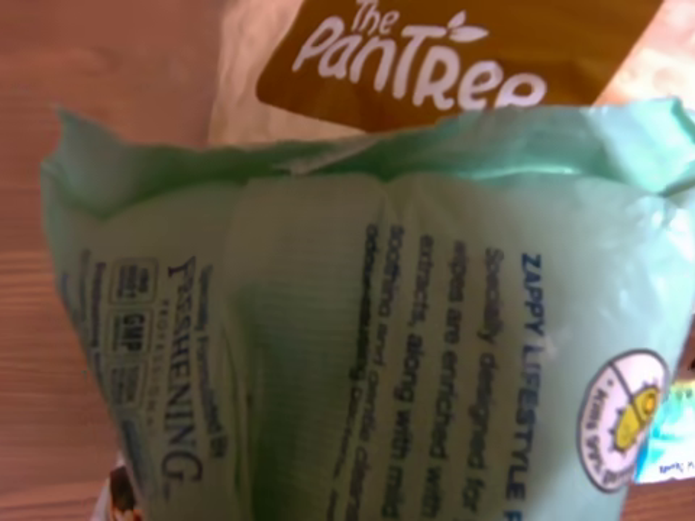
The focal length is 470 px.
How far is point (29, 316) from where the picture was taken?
Approximately 0.301 m
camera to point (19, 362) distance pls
Approximately 0.306 m
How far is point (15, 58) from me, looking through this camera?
Approximately 0.276 m
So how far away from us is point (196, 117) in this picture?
Approximately 0.285 m
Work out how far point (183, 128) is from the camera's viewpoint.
Approximately 0.285 m
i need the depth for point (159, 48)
Approximately 0.278 m
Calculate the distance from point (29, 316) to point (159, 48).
Approximately 0.184 m
